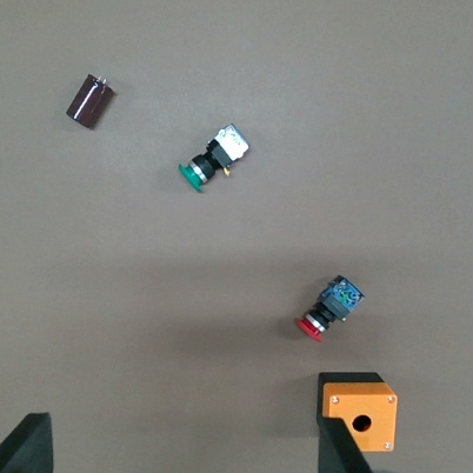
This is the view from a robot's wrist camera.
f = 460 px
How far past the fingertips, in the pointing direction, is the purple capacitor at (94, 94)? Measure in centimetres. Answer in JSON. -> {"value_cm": 35.6}
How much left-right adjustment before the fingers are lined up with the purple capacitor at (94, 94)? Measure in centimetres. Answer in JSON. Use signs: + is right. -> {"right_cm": -12.2}
